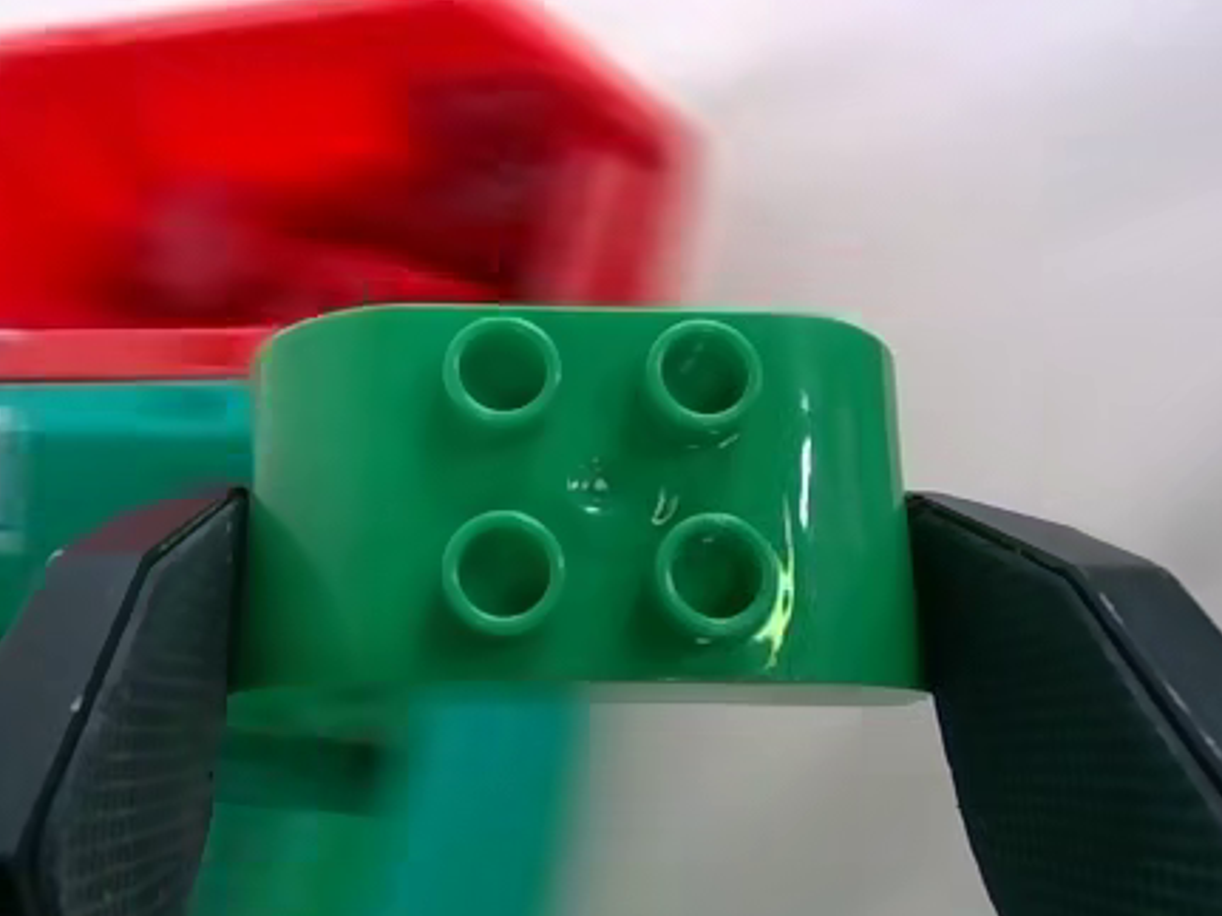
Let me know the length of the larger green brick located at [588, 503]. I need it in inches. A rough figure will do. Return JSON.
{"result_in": 2}
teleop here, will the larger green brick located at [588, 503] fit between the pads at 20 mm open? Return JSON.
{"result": false}
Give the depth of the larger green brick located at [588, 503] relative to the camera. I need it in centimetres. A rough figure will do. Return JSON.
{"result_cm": 9}
